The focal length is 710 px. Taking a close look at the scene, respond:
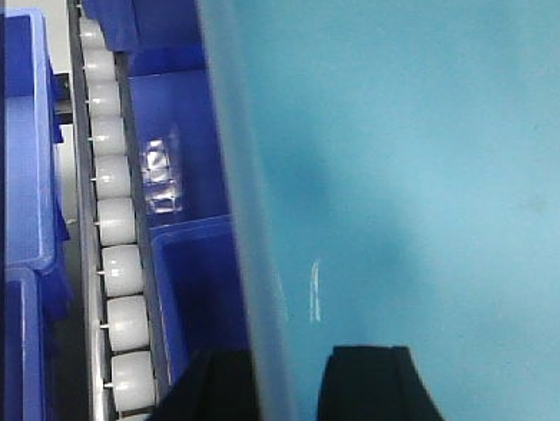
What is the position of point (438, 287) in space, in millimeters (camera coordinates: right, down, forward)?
(42, 20, 185)

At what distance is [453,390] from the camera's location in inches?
7.12

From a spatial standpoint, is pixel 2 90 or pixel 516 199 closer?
pixel 516 199

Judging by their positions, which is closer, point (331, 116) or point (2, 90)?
point (331, 116)

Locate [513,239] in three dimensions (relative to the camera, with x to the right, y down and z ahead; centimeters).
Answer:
(6.3, 0.8, 19.1)

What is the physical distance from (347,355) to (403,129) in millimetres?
106

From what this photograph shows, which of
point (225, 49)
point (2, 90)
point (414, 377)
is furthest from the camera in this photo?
point (2, 90)

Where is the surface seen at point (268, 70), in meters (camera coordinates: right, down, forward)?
(-0.003, -0.040, 0.201)

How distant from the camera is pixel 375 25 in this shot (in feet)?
0.666

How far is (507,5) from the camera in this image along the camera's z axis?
0.667 feet

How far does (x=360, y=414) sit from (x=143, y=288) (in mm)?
371

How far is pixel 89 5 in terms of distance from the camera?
0.489 metres

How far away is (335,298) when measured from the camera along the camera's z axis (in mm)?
182

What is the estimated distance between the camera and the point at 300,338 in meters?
0.177

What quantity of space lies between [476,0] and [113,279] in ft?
1.022

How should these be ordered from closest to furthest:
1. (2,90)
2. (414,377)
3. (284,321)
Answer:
(414,377), (284,321), (2,90)

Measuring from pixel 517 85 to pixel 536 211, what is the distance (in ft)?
0.119

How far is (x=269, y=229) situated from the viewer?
0.190 m

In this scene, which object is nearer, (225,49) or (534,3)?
(225,49)

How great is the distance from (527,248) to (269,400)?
0.393 feet

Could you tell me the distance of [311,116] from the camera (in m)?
0.197

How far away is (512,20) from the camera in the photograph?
203 millimetres
